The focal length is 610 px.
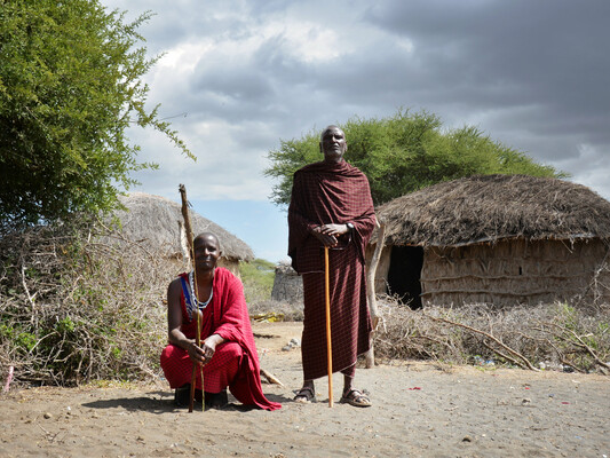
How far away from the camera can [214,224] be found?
20.9 metres

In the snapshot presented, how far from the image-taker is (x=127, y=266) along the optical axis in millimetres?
6665

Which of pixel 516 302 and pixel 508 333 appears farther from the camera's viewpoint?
pixel 516 302

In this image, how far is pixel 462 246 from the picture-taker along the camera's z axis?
42.3 feet

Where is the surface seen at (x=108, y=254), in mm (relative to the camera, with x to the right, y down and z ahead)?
(-2127, 278, 6553)

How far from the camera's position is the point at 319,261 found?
5.09 metres

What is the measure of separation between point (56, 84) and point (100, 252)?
181cm

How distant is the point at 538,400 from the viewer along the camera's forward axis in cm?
562

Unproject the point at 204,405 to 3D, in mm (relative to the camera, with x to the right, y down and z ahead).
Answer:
(-760, 1335, 4587)

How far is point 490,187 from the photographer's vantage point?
46.2ft

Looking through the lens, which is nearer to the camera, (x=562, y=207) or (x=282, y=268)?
(x=562, y=207)

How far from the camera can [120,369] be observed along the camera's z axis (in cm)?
613

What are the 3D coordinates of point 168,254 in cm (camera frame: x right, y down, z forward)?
(-172, 33, 767)

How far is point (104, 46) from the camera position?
22.2ft

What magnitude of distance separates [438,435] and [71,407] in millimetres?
2714

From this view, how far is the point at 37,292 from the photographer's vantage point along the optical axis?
5.97m

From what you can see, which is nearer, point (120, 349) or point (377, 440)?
point (377, 440)

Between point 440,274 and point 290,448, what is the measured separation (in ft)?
32.9

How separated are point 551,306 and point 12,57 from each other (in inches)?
355

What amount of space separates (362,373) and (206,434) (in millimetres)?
3177

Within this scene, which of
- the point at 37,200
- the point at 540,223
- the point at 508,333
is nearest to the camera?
the point at 37,200

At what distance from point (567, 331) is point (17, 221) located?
7.00 m

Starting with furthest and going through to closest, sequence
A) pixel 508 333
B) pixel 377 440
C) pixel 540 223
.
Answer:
pixel 540 223 → pixel 508 333 → pixel 377 440
